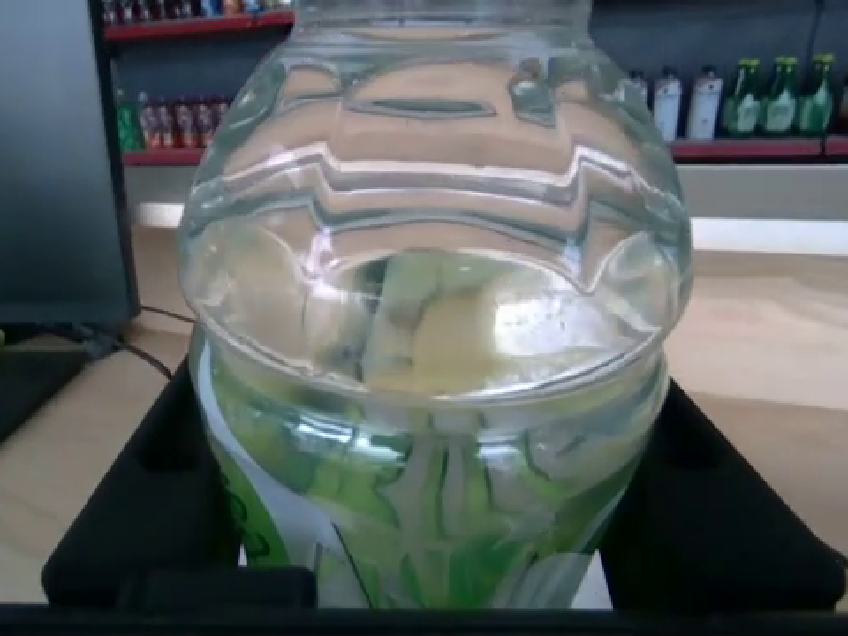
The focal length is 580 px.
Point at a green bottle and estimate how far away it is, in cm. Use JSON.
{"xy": [815, 105], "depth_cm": 135.9}
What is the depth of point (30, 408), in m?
0.49
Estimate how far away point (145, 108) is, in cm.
160.6
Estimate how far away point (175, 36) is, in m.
1.80
